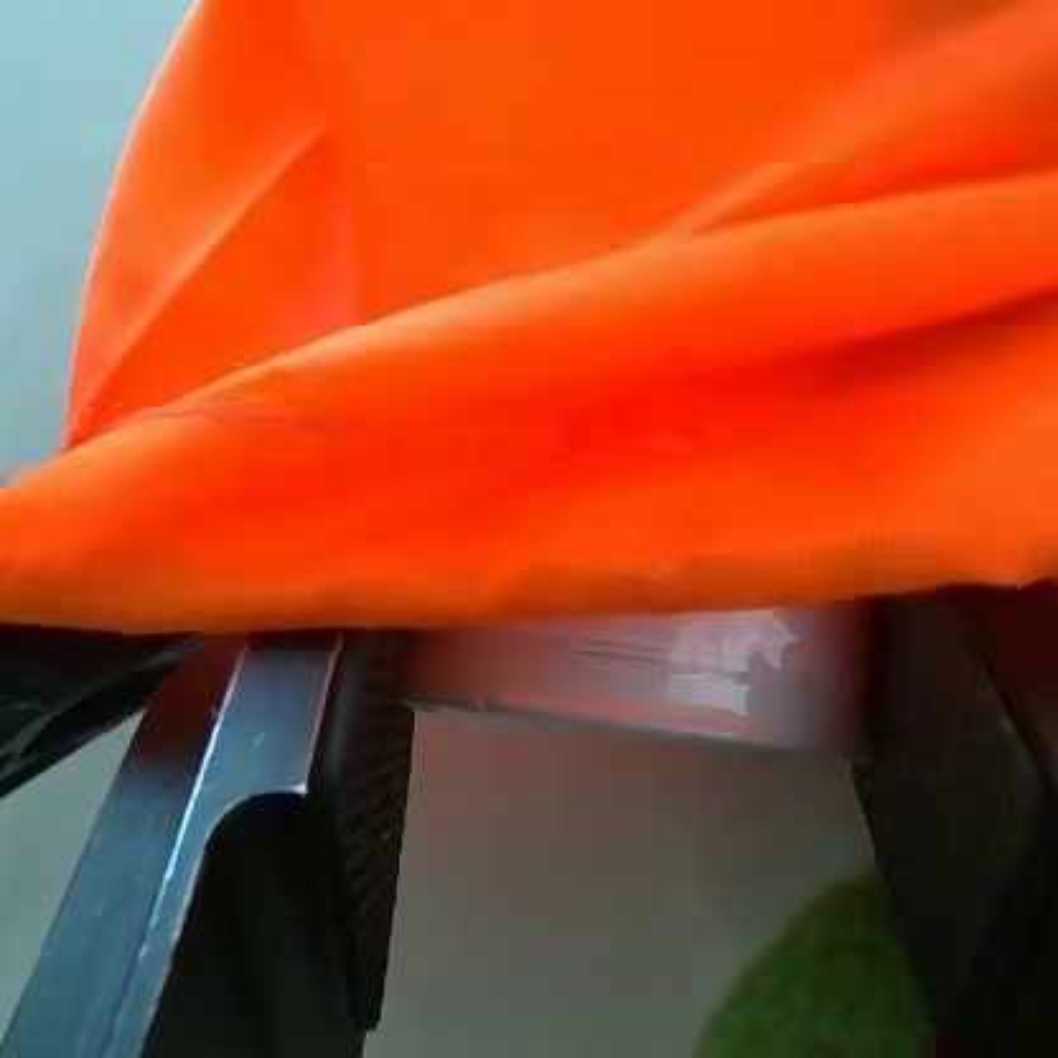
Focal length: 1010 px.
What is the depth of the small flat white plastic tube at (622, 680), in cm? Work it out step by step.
True span ≈ 3.4 cm
Edge pixels: (413, 680), (860, 680)
Apparent span = 860 - 413 = 447 px
Distance from the camera = focal length · true span / apparent span = 1010 · 3.4 / 447 = 7.7 cm
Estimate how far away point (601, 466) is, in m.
0.067
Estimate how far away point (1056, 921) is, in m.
0.062
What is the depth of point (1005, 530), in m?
0.063
